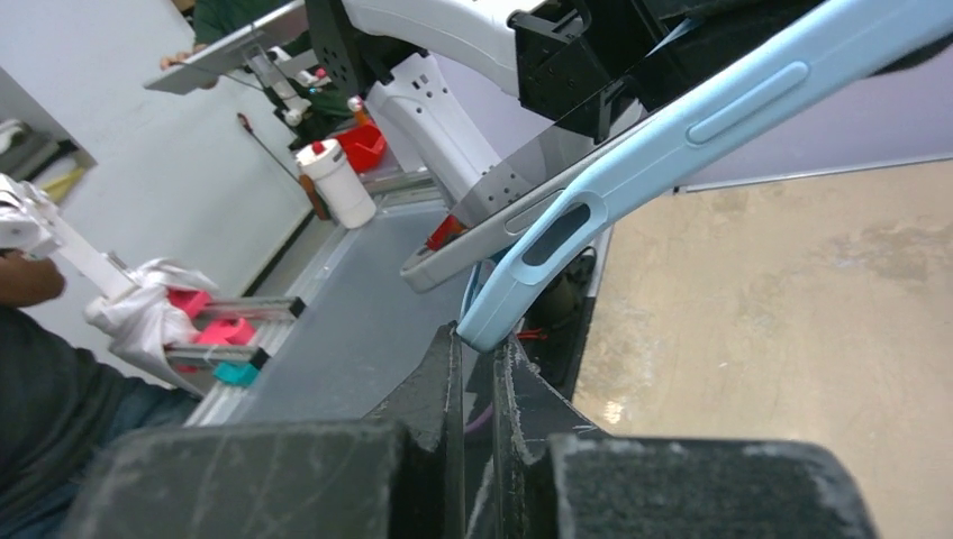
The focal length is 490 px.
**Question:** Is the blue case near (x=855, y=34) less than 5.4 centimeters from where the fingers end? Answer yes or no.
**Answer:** no

